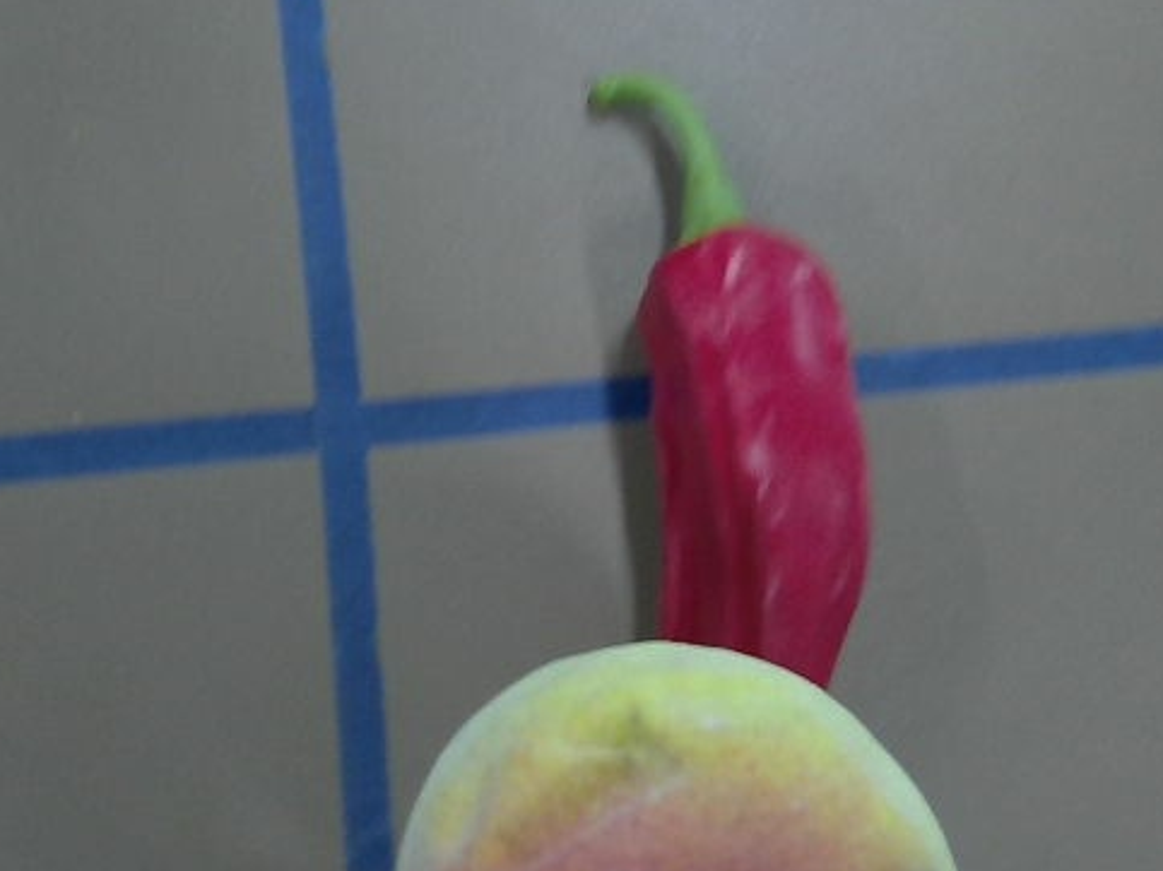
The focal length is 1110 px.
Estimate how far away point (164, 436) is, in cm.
22.8
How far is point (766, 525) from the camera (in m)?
0.21
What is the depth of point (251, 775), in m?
0.22
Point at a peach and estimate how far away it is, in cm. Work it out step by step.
Pixel: (660, 826)
Edge pixels: (408, 825), (937, 825)
Apparent size = 937 − 408 = 529 px
Real size ≈ 7.1 cm
Depth = focal length × real size / apparent size = 1110 × 7.1 / 529 = 14.9 cm
